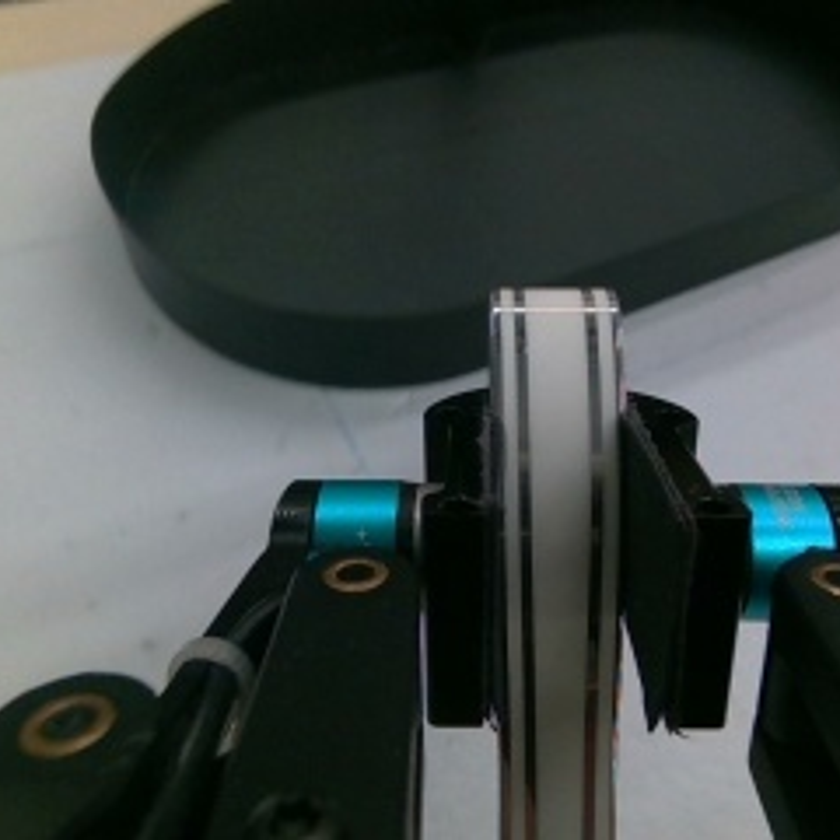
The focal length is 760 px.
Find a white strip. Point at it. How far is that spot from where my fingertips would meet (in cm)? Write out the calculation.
Where the fingertips would meet: pixel (544, 470), depth ≈ 11.4 cm
White strip: pixel (554, 355), depth ≈ 9.3 cm
Ahead = object depth − fingertip depth = 9.3 − 11.4 = -2.1 cm
Right of the fingertips ≈ -0.1 cm
Down from the fingertips ≈ -1.5 cm
Total distance = √(ahead² + right² + down²) = √((-2.1)² + (-0.1)² + (-1.5)²) = 2.6 cm
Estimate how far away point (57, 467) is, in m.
0.18
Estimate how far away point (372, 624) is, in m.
0.07
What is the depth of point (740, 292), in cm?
24.4
